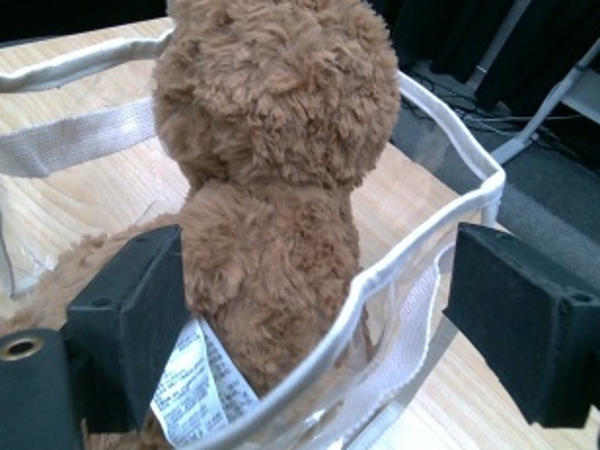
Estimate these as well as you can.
is there a bear here -> yes
Between the spot at pixel 260,18 and the spot at pixel 525,336, which is nearer the lens? -> the spot at pixel 525,336
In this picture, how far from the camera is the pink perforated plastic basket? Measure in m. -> not in this picture
